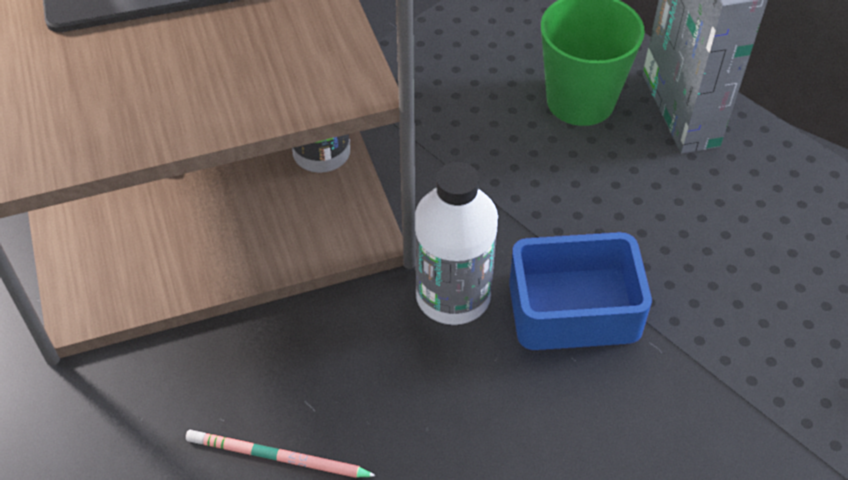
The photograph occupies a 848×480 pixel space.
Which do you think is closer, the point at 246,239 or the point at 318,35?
the point at 318,35

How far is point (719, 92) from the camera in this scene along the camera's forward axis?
0.907m

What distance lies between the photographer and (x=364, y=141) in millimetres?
973

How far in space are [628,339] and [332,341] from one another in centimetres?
23.1

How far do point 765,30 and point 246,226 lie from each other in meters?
0.682

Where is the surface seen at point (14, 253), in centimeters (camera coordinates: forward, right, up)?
(89.7, -34.1, -1.1)

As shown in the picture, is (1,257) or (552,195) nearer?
(1,257)

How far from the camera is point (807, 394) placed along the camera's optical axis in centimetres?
81.4

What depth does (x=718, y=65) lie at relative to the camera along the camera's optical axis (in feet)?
2.888

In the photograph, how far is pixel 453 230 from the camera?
2.526 ft

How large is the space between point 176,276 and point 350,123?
223mm

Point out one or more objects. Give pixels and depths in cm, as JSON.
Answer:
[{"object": "bottle", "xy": [455, 246], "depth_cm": 77.4}, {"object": "cup", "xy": [593, 40], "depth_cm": 98.7}]

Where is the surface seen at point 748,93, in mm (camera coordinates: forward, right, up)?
(1318, 397, 179)

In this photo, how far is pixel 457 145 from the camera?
3.179ft

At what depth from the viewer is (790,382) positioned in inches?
32.29

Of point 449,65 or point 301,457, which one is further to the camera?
point 449,65

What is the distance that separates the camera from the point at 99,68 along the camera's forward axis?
76.6cm

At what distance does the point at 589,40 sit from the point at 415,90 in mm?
167
